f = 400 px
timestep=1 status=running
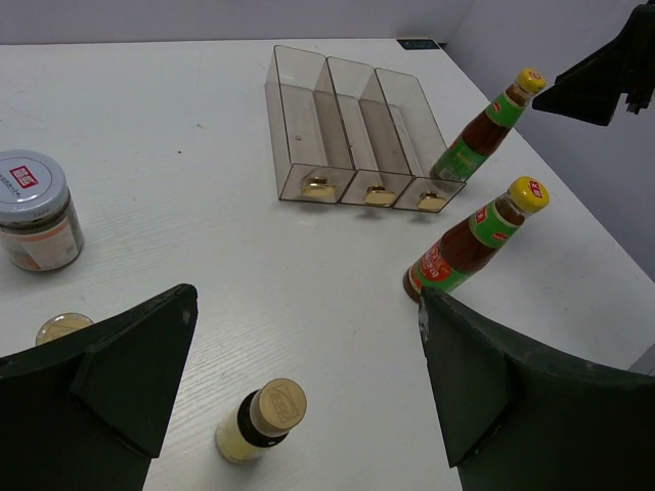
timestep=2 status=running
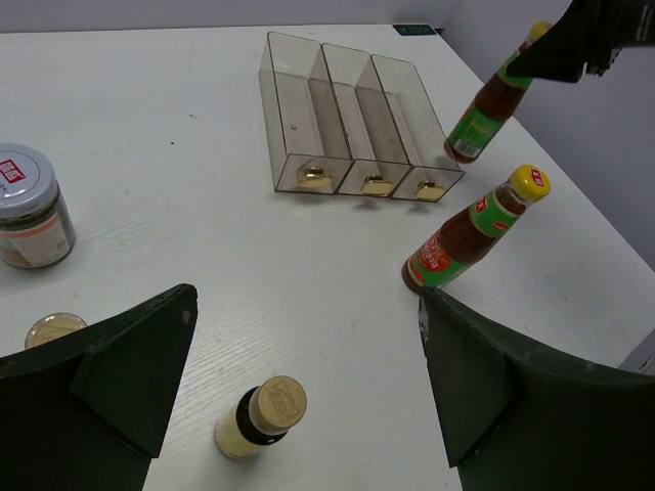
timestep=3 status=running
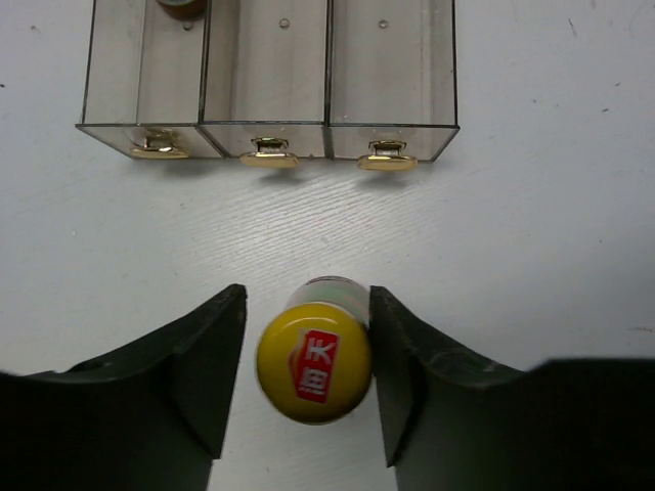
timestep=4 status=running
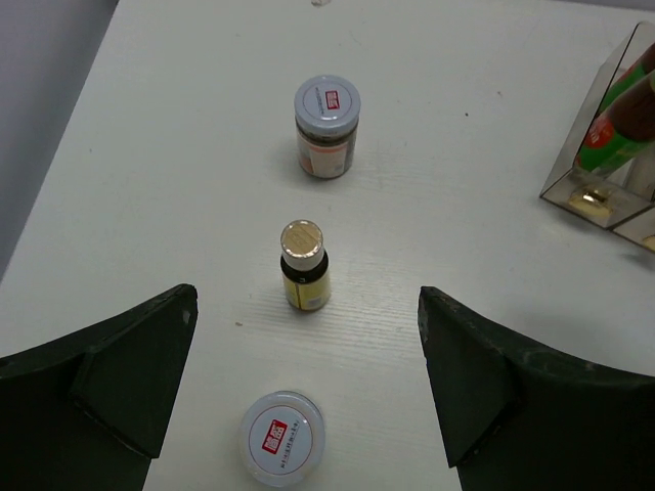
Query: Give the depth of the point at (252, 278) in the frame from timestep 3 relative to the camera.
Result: About 30.3 centimetres.
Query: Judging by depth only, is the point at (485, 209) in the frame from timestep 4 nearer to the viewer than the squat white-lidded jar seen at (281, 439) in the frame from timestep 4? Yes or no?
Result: No.
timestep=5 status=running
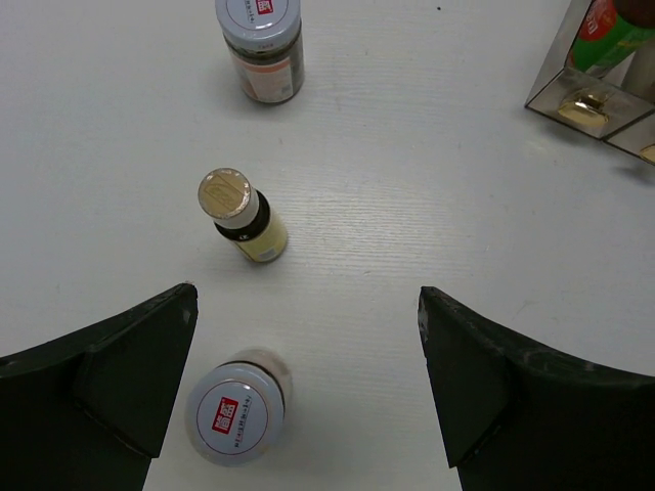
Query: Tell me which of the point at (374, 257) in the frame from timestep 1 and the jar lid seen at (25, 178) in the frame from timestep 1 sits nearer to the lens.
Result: The jar lid seen at (25, 178) in the frame from timestep 1.
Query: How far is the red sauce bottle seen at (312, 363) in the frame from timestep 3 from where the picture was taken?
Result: About 10.5 centimetres.
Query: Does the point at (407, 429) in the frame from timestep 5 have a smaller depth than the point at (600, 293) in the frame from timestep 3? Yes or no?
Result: No.
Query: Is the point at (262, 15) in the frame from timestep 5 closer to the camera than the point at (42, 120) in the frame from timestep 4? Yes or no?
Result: Yes.
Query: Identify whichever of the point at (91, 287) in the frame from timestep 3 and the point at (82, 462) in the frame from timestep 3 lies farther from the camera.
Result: The point at (91, 287) in the frame from timestep 3.
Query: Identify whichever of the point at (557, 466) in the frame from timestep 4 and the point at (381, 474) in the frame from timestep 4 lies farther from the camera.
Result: The point at (381, 474) in the frame from timestep 4.
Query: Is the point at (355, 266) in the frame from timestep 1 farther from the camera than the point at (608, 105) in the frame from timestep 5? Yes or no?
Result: Yes.
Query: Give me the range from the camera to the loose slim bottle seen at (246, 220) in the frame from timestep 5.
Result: About 22.7 centimetres.
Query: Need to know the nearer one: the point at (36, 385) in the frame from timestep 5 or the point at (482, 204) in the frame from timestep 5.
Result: The point at (36, 385) in the frame from timestep 5.
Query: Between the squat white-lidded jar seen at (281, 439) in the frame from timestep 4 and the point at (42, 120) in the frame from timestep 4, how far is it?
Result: About 46.9 centimetres.
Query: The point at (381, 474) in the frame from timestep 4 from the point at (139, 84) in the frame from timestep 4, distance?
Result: About 50.6 centimetres.
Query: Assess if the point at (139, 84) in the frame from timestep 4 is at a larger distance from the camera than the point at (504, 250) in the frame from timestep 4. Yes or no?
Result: Yes.
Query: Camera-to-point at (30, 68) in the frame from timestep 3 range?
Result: About 33.0 centimetres.
